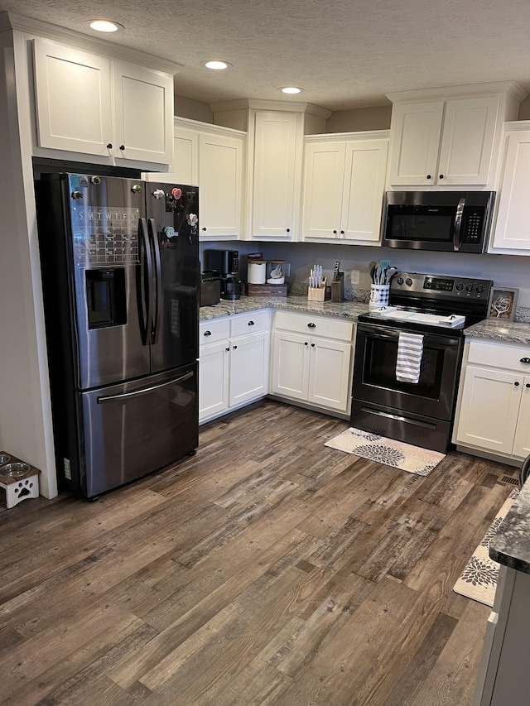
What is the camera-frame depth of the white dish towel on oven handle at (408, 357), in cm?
370.5
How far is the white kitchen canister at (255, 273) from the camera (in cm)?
462.9
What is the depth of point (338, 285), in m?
4.523
